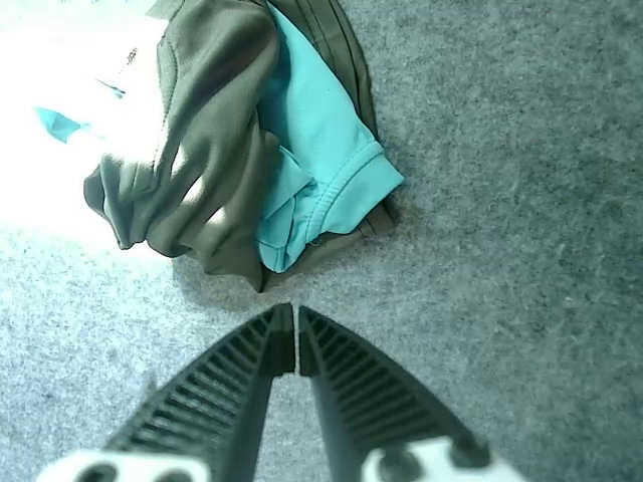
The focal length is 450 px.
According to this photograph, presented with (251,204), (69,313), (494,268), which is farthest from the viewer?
(69,313)

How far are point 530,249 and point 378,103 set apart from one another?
12.3cm

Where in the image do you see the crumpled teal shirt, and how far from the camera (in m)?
(322, 151), 0.252 m

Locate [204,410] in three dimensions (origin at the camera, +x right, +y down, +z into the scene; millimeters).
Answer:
(-23, 33, 90)

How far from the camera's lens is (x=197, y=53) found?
8.69 inches

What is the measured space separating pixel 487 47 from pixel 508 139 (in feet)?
0.18

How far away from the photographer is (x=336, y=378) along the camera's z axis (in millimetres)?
102

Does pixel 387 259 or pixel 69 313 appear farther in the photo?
pixel 69 313

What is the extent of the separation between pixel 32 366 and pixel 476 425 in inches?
11.80

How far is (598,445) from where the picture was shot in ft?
0.81

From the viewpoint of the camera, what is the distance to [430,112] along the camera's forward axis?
26.9 centimetres

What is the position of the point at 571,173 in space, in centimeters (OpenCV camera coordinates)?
(14.0, -3.8, 25.4)

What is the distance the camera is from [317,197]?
0.826ft

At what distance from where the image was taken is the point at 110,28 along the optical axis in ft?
1.04

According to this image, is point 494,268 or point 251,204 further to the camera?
point 494,268

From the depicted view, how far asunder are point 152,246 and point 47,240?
5.20 inches

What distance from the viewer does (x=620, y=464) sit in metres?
0.24

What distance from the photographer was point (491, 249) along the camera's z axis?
26.1 cm
